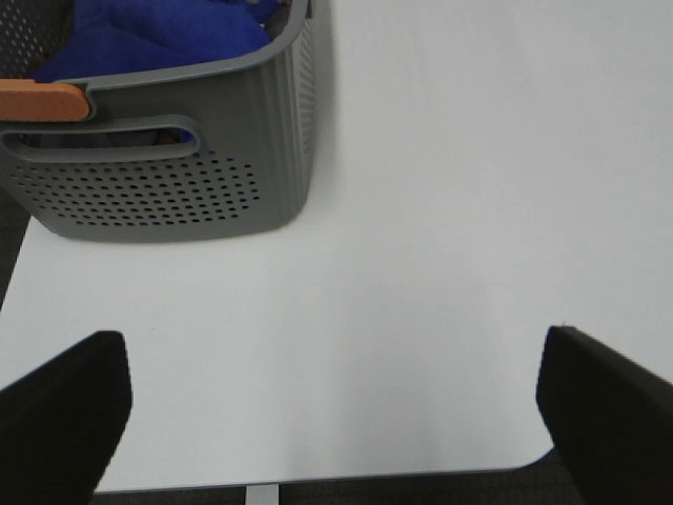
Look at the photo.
Q1. Find the depth of pixel (250,482).
A1. 35 centimeters.

Q2. how far away is the orange bar at (43,102) from the camera in this shot
A2. 28 centimeters.

Q3. What's the distance between the orange bar at (43,102) and pixel (483,263)?
A3. 33 centimeters.

Q4. Let me know the depth of pixel (483,263).
A4. 43 centimeters.

Q5. I'd like the distance from the camera to pixel (178,279).
A5. 43 centimeters.

Q6. Check whether the distance from the camera to pixel (448,308) is below 21 centimeters.
A6. No.

